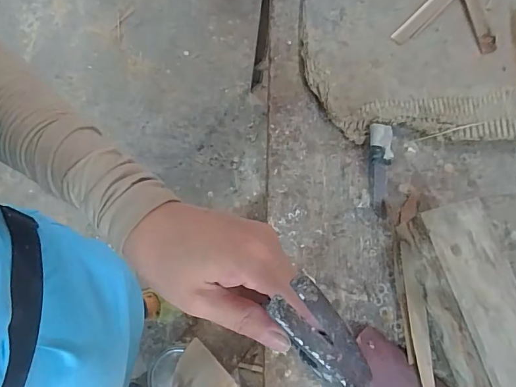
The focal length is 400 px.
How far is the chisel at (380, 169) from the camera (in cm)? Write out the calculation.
Endpoints: (380, 123), (380, 216)
Physical size ≈ 11.2 cm
Apparent size = 216 − 123 = 93 px
Depth = focal length × physical size / apparent size = 400 × 11.2 / 93 = 48.2 cm
